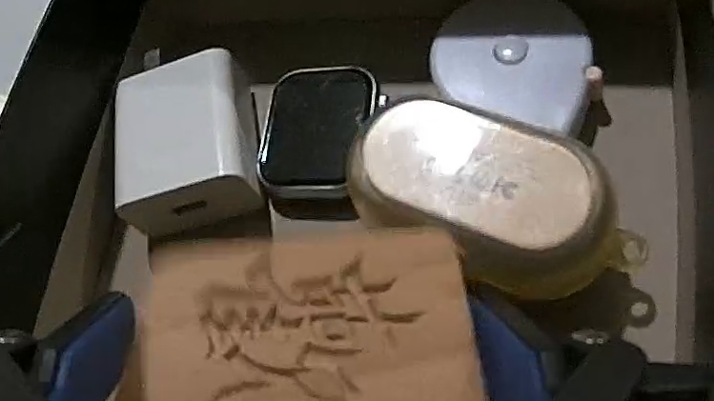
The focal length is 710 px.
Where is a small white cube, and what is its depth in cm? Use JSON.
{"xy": [187, 135], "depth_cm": 22.0}
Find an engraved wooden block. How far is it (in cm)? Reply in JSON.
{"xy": [336, 347], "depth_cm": 11.9}
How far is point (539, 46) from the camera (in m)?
0.207
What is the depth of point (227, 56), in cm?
23.4
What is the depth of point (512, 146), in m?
0.170
